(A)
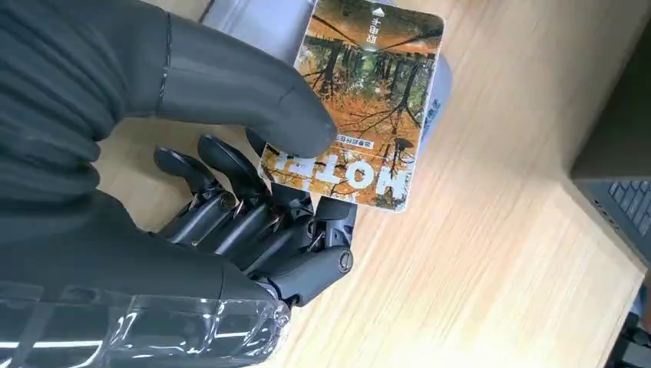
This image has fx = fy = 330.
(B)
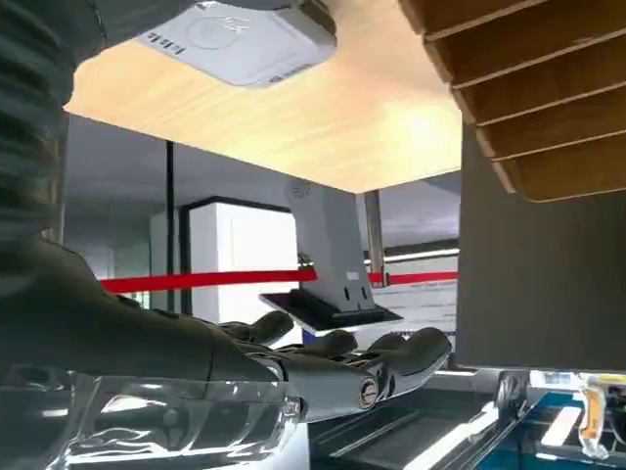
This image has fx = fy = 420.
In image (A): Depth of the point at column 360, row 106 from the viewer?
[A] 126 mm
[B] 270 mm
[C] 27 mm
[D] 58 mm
A
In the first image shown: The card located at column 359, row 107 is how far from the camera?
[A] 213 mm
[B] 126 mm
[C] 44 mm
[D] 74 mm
B
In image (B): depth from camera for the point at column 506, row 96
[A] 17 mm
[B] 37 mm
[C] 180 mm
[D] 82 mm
C
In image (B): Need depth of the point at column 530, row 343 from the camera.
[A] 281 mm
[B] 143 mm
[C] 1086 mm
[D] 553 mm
A
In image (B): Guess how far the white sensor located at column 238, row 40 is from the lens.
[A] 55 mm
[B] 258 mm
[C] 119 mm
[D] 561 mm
B
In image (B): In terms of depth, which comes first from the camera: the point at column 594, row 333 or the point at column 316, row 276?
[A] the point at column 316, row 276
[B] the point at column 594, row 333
B
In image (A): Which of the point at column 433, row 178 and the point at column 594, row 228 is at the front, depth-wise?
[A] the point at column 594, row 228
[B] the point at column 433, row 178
B
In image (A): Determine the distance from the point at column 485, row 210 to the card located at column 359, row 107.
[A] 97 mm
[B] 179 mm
B
